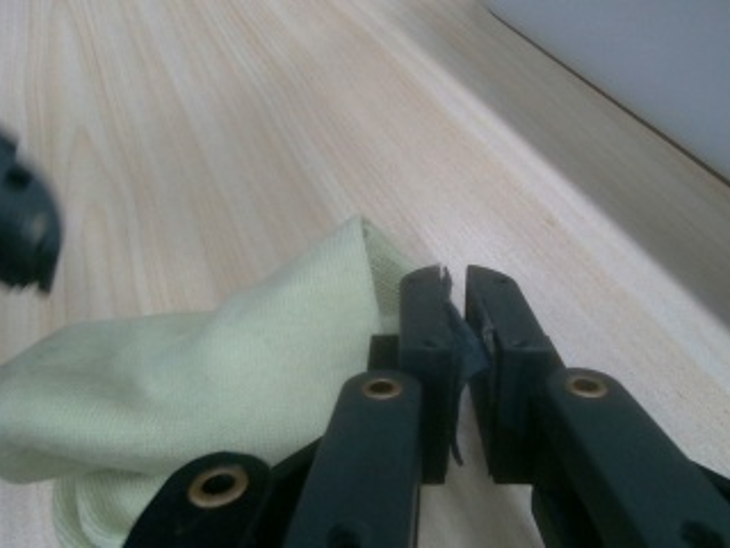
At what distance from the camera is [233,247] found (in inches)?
6.33

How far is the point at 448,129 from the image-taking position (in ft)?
0.55

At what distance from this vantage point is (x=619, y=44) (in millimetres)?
134

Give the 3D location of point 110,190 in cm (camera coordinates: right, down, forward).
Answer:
(-9.3, -3.1, 19.1)

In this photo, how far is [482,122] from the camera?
16.5cm

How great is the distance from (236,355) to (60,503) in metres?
0.05

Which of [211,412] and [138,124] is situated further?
[138,124]

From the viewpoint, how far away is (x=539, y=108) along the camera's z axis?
0.530 ft

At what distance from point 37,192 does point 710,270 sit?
0.470 feet

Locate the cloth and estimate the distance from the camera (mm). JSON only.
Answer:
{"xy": [188, 377], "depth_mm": 112}

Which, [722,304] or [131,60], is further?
[131,60]

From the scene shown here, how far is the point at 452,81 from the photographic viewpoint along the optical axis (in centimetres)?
17.9

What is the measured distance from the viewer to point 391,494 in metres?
0.05

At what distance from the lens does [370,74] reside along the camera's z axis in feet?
0.63

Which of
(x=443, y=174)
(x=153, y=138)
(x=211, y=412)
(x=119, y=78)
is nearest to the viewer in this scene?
(x=211, y=412)

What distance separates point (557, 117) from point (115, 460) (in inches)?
6.04

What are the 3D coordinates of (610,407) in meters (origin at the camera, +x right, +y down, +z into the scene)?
(0.031, 0.017, 0.060)

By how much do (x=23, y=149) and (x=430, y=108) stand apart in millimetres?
171
